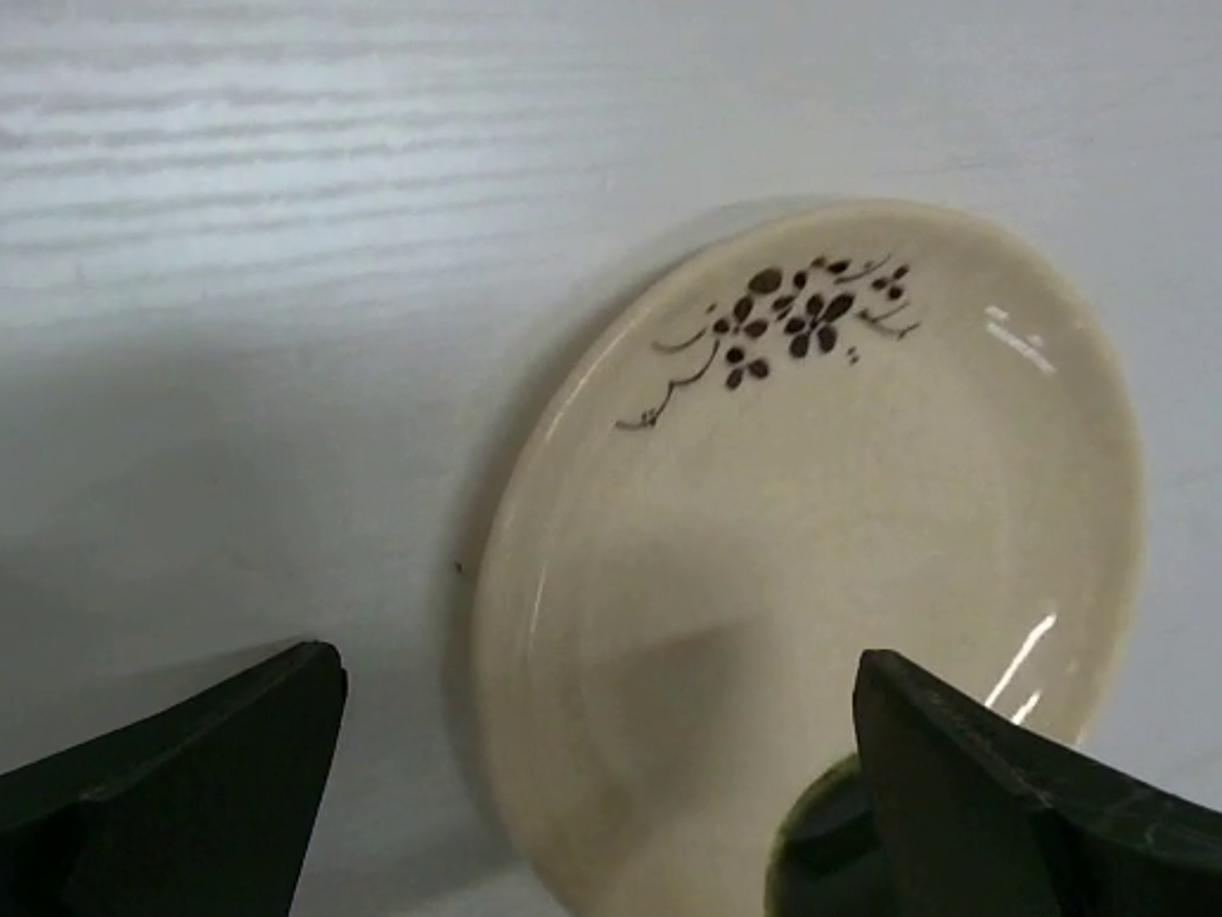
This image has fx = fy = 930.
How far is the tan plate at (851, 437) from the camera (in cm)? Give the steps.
Physical span ≈ 15.7 cm
Edge pixels: (535, 868), (1070, 287)
Span in the image = √((1070 - 535)² + (868 - 287)²) = 790 px
Depth = focal length · physical span / span in the image = 930 · 15.7 / 790 = 18.5 cm
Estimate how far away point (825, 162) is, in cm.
16.8
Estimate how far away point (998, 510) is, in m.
0.207
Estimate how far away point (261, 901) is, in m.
0.120
